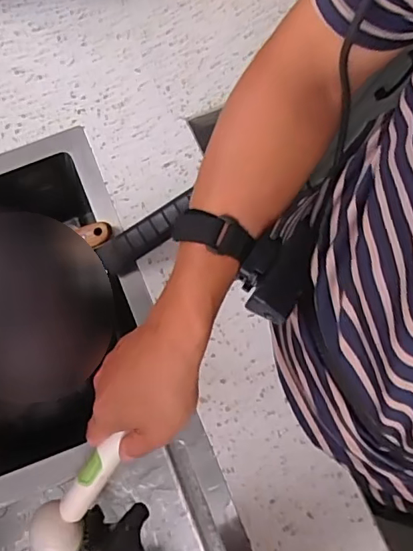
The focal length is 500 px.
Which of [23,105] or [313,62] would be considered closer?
[313,62]

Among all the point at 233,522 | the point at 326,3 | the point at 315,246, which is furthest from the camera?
the point at 233,522

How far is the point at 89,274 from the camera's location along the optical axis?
53.8 cm

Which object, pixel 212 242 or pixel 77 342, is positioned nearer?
pixel 212 242

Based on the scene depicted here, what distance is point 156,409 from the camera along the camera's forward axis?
1.264ft

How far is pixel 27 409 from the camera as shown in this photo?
53.7cm

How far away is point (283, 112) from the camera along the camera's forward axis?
367 millimetres

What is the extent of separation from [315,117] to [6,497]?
45.2 cm

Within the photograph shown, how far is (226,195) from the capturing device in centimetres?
38.0

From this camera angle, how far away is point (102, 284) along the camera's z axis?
54.1cm

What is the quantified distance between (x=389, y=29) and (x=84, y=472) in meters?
0.416

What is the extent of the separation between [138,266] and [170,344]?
0.637 feet

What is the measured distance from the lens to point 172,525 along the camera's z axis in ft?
2.285

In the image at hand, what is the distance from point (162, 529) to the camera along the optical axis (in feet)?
2.273

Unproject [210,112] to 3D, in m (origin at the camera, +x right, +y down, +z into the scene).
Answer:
(-0.001, -0.199, 0.617)

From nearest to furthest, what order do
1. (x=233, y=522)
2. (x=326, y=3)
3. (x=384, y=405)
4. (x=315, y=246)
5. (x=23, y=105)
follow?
(x=326, y=3) → (x=384, y=405) → (x=315, y=246) → (x=233, y=522) → (x=23, y=105)

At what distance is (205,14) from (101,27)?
0.132m

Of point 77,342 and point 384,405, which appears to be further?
point 77,342

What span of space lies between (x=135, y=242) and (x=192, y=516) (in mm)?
405

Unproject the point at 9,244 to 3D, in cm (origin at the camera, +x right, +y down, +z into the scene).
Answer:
(-21.4, -3.4, 50.5)

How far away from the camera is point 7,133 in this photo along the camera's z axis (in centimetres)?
56.1

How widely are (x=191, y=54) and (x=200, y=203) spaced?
319 millimetres

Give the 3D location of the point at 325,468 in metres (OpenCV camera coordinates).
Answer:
(0.110, 0.192, 0.542)
